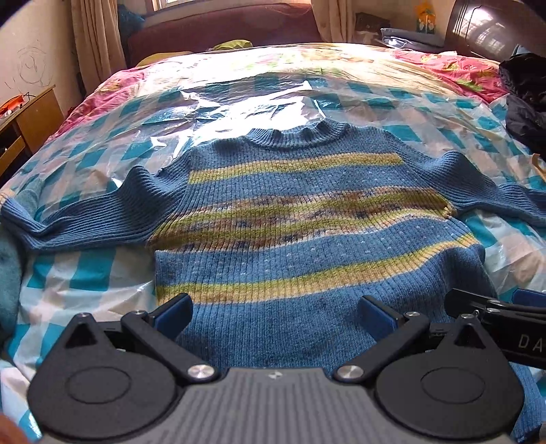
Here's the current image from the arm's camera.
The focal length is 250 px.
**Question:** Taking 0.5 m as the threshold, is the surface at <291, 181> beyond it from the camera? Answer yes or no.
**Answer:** No.

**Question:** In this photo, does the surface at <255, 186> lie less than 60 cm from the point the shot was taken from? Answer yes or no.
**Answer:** Yes.

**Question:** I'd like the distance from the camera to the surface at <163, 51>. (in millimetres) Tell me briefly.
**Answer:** In this image, the depth of the surface at <163, 51> is roughly 1576 mm.

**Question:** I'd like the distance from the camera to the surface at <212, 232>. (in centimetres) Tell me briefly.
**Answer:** In camera coordinates, the surface at <212, 232> has a depth of 25.1 cm.

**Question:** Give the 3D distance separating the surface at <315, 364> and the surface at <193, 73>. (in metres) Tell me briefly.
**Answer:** The straight-line distance between the surface at <315, 364> and the surface at <193, 73> is 0.856 m.

